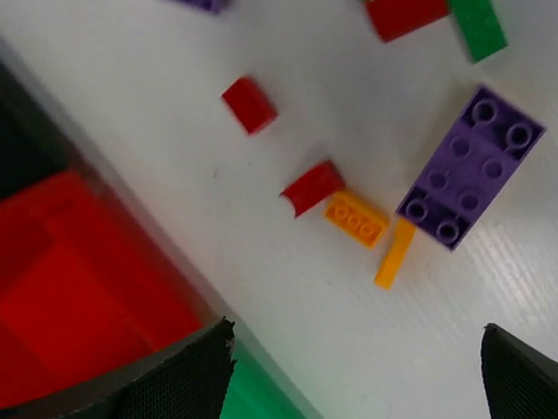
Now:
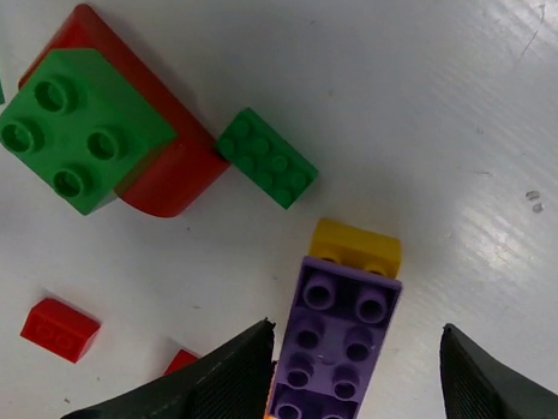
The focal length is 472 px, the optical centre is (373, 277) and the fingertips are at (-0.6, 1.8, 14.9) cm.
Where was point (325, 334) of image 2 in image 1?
[474, 149]
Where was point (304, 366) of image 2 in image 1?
[447, 171]
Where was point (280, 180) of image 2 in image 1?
[484, 35]
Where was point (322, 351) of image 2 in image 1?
[466, 161]
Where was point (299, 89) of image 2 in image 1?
out of view
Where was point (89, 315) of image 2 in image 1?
[273, 104]
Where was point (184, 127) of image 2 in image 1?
out of view
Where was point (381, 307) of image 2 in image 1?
[526, 137]
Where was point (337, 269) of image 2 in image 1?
[504, 100]
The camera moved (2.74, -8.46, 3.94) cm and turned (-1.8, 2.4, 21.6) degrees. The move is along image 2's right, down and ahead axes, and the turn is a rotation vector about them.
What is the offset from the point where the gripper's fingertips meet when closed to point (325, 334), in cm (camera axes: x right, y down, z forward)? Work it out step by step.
Match in image 1: (474, 149)
Lens distortion: small
Corrected for the turn = (474, 149) rotated by (1.8, -2.4, -21.6) degrees = (398, 109)
Shift in y = 109 - 334 = -225 px
Pixels from centre = 109 - 277 = -168 px
Depth = (focal length · move down - pixels from centre · move ahead) / shift = (472 · (-8.46) - (-168) · 3.94) / (-225) = (-3993.12 - (-661.92)) / (-225) = -3331.2 / (-225) = 14.8 cm
Right of the camera = (x - centre x) · depth / focal length = (325 - 373) · 14.8 / 472 = -1.5 cm
Down from the camera = (y - centre y) · depth / focal length = (334 - 277) · 14.8 / 472 = 1.8 cm
Offset = (right, down, depth) - fingertips = (-1.5, 1.8, 14.8) - (-0.6, 1.8, 14.9) = (-0.9, 0.0, -0.1) cm
Would the fingertips close on that exact spot? yes
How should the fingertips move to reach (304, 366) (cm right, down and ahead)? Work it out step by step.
Match in image 1: (447, 171)
Lens distortion: small
Corrected for the turn = (447, 171) rotated by (1.8, -2.4, -21.6) degrees = (381, 140)
Shift in y = 140 - 366 = -226 px
Pixels from centre = 140 - 277 = -137 px
Depth = (focal length · move down - pixels from centre · move ahead) / shift = (472 · (-8.46) - (-137) · 3.94) / (-226) = (-3993.12 - (-539.78)) / (-226) = -3453.34 / (-226) = 15.3 cm
Right of the camera = (x - centre x) · depth / focal length = (304 - 373) · 15.3 / 472 = -2.2 cm
Down from the camera = (y - centre y) · depth / focal length = (366 - 277) · 15.3 / 472 = 2.9 cm
Offset = (right, down, depth) - fingertips = (-2.2, 2.9, 15.3) - (-0.6, 1.8, 14.9) = (-1.6, 1.1, 0.4) cm
Would the fingertips close on that exact spot? maybe
